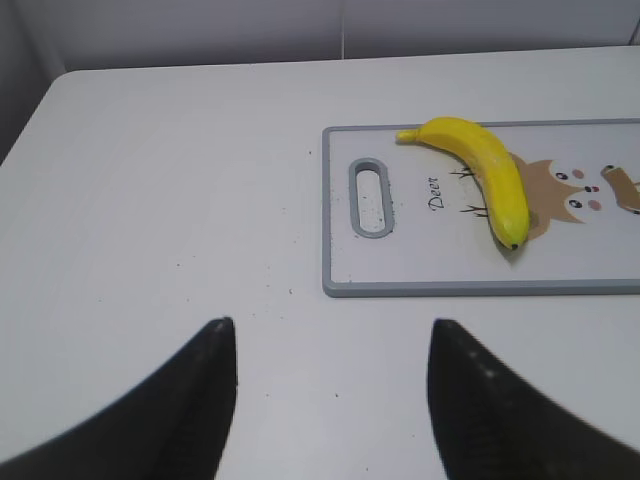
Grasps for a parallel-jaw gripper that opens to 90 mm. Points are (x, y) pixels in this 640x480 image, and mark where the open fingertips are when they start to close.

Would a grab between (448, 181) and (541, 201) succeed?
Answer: Yes

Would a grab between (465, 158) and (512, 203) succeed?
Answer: No

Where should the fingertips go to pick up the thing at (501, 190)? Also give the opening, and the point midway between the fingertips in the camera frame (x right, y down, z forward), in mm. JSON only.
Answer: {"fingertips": [[451, 170], [526, 188]], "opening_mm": 72, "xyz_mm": [165, -43, 487]}

